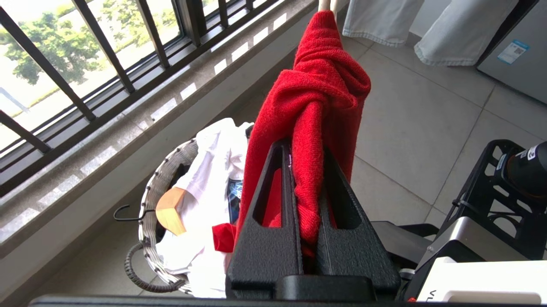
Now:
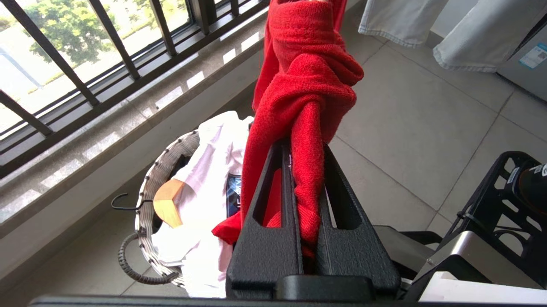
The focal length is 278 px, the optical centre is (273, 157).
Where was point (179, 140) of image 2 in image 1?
[178, 149]
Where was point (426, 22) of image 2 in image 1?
[406, 21]
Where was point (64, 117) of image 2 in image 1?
[61, 133]
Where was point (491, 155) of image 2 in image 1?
[479, 147]
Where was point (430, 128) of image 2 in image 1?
[419, 125]
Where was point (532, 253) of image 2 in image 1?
[525, 234]
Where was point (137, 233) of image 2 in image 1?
[142, 243]
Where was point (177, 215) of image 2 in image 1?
[180, 223]
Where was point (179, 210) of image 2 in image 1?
[182, 218]
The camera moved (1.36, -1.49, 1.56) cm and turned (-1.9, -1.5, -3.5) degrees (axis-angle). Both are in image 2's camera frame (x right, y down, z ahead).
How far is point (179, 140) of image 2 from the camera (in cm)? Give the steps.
In image 1: (178, 149)
Lens distortion: small
Corrected for the turn = (178, 149) rotated by (1.9, 1.5, 3.5) degrees = (187, 134)
Parallax in x = 187 - 179 = 8 px, too small to triangulate
Depth ≈ 68.5 cm
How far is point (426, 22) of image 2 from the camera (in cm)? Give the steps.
In image 1: (406, 21)
Lens distortion: small
Corrected for the turn = (406, 21) rotated by (1.9, 1.5, 3.5) degrees = (426, 16)
Parallax in y = 16 - 22 = -6 px, too small to triangulate
Depth ≈ 72.0 cm
